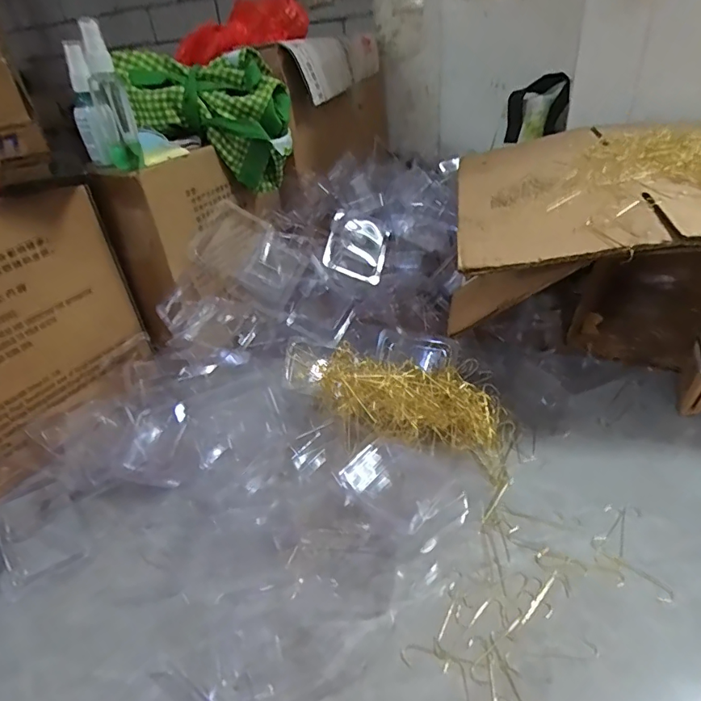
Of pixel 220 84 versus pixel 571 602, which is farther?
pixel 220 84

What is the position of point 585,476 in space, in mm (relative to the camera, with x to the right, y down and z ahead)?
(227, 121, 456)

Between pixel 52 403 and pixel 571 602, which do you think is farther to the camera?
pixel 52 403

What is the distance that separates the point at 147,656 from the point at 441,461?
0.950ft

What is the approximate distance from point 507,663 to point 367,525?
0.147 meters

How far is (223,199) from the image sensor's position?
642 mm

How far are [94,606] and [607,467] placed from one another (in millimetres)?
478

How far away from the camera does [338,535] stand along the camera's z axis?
0.418 metres

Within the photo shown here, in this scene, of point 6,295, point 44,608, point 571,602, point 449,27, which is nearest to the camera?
point 571,602

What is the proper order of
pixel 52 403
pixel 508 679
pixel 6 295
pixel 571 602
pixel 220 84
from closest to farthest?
1. pixel 508 679
2. pixel 571 602
3. pixel 6 295
4. pixel 52 403
5. pixel 220 84

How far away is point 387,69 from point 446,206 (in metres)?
0.417

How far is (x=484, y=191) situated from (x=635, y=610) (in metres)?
0.447

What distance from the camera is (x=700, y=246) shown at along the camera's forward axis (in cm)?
39.1

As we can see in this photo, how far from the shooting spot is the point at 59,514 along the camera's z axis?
18.51 inches

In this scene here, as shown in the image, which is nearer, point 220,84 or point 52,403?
point 52,403

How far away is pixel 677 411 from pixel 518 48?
660mm

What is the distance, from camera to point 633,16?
640mm

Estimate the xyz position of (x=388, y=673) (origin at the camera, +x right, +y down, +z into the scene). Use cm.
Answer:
(2.6, 22.5, 32.8)

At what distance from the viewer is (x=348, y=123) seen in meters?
0.786

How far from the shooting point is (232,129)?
59.7cm

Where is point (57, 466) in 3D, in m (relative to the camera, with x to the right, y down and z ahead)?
(-0.304, 0.120, 0.491)

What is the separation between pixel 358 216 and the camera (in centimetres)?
65.0

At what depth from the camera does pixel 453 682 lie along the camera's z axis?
1.048ft
